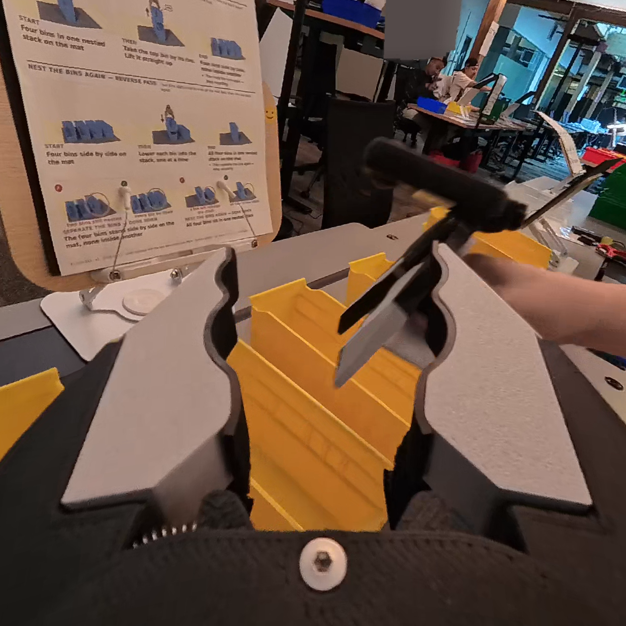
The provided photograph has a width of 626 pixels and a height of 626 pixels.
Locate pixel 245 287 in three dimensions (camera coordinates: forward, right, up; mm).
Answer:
(717, -115, 49)

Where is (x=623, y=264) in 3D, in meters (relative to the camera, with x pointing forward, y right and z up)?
(1.498, 1.213, 0.195)

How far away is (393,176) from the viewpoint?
0.953ft

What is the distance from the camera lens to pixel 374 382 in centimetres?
54.8

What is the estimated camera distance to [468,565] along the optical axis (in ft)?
0.169

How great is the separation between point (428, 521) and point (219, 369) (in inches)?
1.88

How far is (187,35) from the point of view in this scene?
43.8cm

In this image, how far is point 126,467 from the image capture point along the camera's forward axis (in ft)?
0.228

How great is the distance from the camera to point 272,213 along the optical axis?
596mm

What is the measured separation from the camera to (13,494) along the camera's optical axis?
6.7 cm

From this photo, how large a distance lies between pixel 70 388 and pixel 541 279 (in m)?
0.292

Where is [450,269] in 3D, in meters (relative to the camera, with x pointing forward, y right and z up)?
(0.112, 0.039, 0.013)

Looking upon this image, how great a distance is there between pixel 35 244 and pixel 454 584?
0.446 meters

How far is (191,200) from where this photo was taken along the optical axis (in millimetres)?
491

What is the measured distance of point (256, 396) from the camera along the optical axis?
457mm

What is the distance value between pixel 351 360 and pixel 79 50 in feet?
1.241
